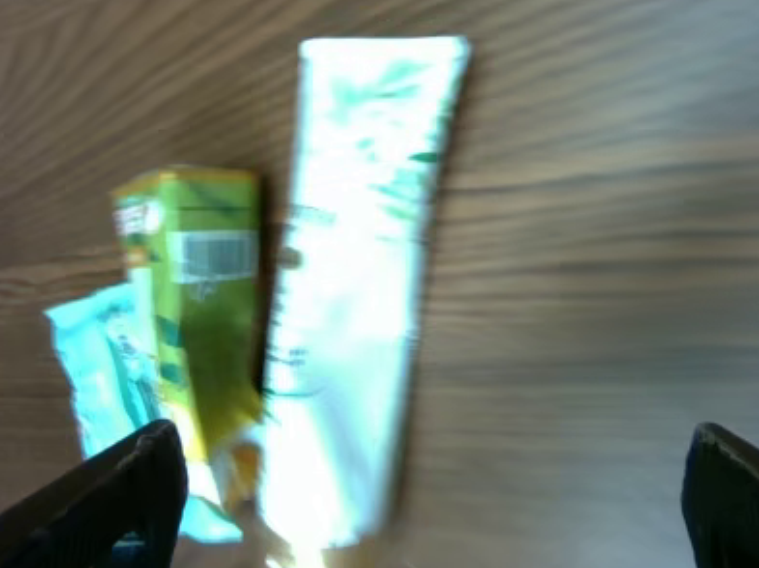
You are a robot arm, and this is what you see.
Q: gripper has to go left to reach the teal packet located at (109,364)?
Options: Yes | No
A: Yes
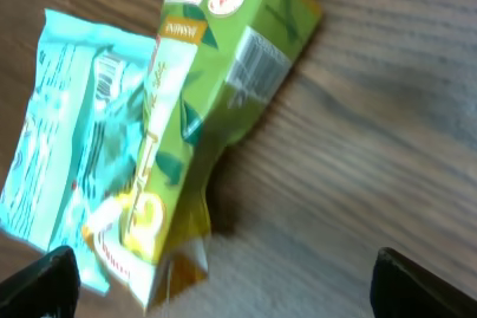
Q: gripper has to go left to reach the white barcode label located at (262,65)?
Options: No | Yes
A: No
